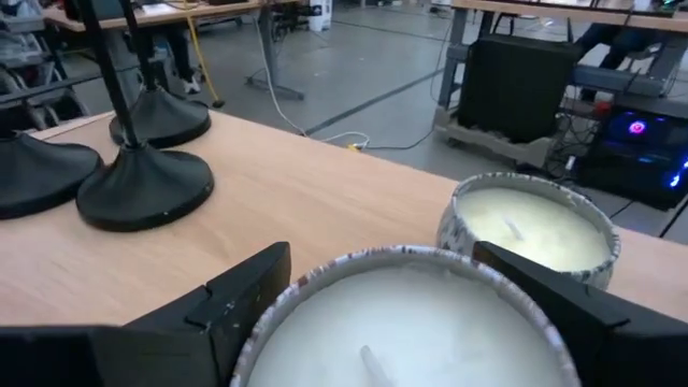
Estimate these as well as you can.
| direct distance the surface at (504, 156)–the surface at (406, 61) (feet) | 7.0 |
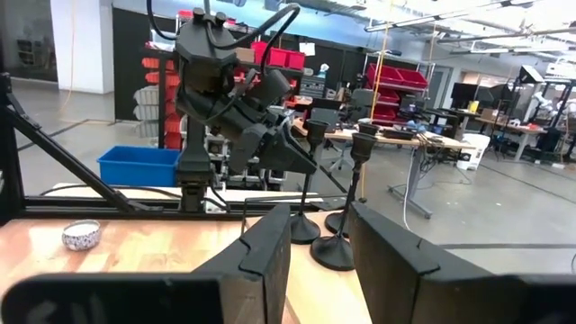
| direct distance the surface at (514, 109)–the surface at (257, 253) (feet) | 24.0 |
